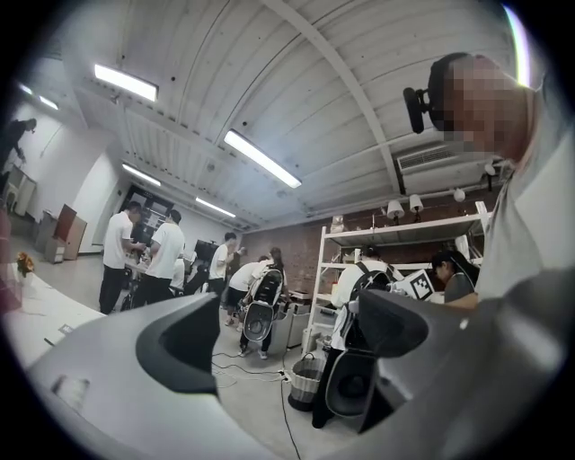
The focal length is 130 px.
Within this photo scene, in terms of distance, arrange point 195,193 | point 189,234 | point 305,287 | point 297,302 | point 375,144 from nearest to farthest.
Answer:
1. point 375,144
2. point 297,302
3. point 305,287
4. point 195,193
5. point 189,234

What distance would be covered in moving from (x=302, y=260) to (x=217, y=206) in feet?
8.92

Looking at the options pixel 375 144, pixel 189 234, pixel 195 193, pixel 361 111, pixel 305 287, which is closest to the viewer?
pixel 361 111

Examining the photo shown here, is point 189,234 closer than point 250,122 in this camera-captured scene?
No

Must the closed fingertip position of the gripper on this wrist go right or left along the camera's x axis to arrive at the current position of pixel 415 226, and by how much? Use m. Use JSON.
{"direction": "right", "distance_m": 1.338}

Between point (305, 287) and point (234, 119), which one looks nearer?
point (234, 119)

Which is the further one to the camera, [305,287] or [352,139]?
[305,287]

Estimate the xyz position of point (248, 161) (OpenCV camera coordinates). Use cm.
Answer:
(-74.5, -119.5, 219.8)

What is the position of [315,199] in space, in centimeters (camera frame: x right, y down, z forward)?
(56.0, -64.7, 296.4)

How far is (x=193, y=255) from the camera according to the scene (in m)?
4.08

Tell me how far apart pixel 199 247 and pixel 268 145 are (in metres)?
4.42

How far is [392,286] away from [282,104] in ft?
6.04

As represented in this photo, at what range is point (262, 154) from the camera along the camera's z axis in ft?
5.02

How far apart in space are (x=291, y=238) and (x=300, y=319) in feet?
6.47

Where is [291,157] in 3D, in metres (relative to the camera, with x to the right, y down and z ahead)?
(0.013, -1.108, 1.969)

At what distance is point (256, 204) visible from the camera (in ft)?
12.17

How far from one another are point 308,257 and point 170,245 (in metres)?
2.47

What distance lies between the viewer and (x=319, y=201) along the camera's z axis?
9.847ft

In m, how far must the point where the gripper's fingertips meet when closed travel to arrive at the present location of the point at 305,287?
2.83

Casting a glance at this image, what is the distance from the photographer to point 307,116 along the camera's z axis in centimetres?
131.0

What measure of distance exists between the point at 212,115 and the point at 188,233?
4.28 m

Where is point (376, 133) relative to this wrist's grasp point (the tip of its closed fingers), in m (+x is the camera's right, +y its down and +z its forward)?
(0.932, -1.098, 1.046)

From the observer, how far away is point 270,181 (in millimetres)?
2631

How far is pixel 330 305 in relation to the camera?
5.723 feet

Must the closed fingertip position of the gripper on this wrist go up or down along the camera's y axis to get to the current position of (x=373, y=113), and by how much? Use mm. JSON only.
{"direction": "up", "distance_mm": 1187}

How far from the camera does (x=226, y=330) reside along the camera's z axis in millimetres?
1945

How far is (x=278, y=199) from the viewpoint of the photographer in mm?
3271
